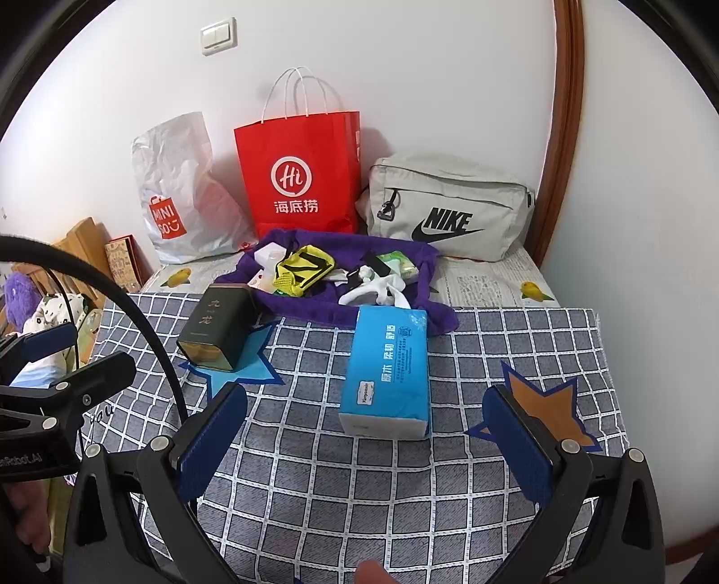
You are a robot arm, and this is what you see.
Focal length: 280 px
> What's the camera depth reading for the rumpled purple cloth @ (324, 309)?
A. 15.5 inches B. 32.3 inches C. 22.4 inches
A.
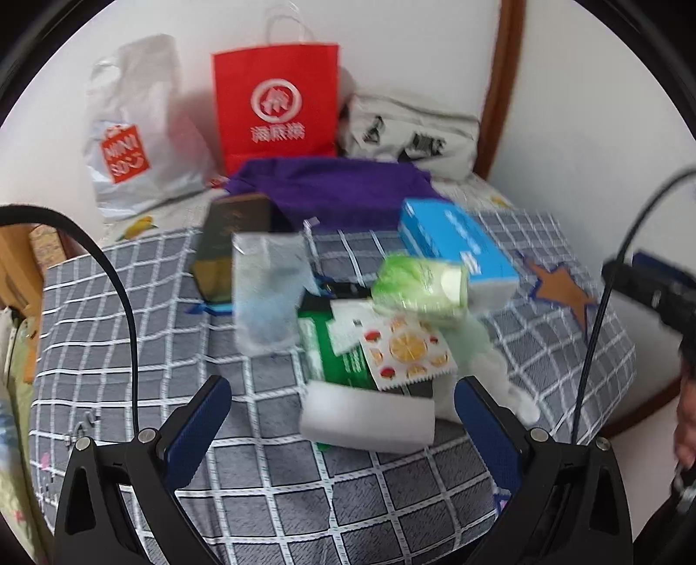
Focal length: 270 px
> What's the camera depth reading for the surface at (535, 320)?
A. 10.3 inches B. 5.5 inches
A.
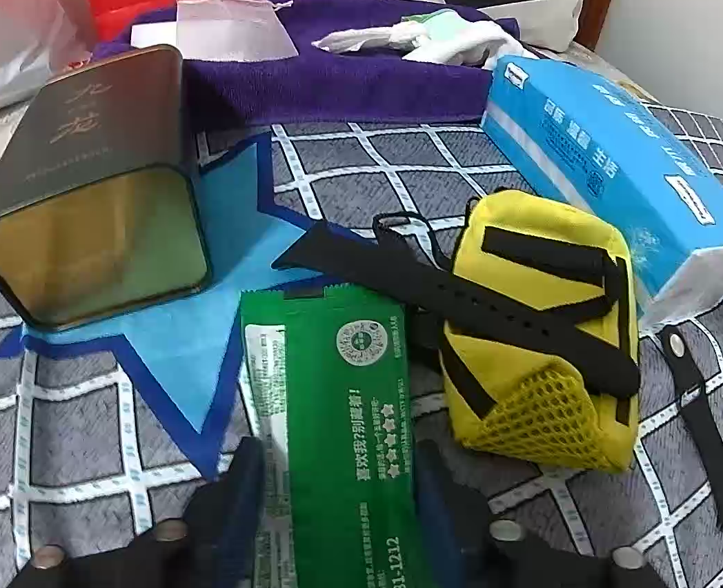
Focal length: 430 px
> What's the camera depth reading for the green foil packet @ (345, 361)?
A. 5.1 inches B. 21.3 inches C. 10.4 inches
A.
